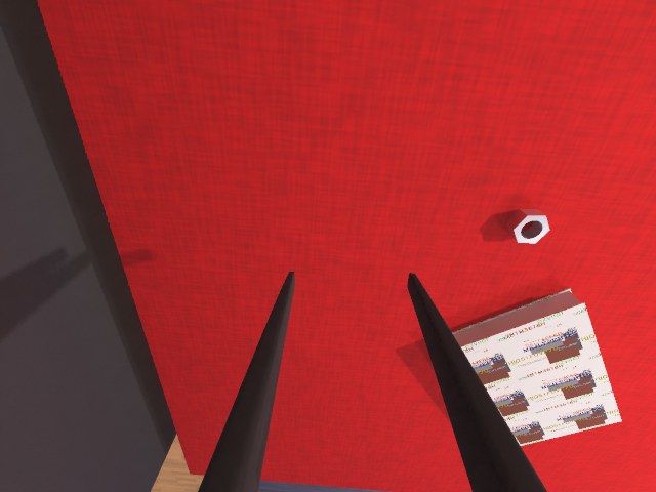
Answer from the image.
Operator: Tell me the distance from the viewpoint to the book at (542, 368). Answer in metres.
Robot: 0.329
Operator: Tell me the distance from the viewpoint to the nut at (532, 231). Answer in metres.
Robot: 0.266
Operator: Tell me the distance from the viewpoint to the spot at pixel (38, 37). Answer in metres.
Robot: 0.265
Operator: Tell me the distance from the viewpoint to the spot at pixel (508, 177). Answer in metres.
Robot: 0.249
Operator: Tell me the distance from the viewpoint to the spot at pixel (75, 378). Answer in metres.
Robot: 0.338
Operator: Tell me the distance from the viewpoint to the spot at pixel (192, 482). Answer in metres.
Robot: 1.943
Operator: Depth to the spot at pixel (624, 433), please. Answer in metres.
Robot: 0.419
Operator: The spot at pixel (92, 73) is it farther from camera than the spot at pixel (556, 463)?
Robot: Nope.
